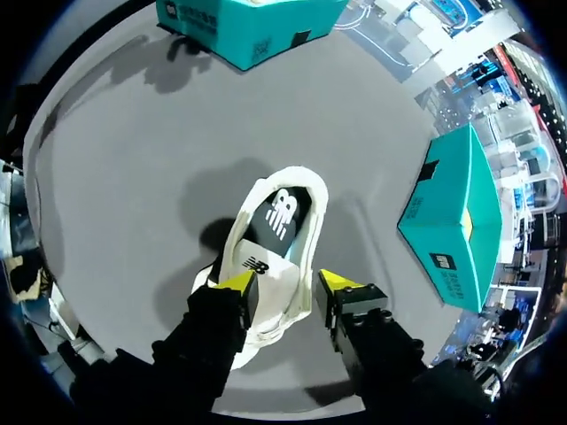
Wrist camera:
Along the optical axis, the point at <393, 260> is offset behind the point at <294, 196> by 3.0 inches.
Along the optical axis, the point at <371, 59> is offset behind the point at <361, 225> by 2.7 inches.
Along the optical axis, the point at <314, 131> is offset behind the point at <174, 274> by 2.9 inches.
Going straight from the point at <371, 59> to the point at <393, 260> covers 20.0 inches.
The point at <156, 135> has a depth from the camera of 8.8 inches.
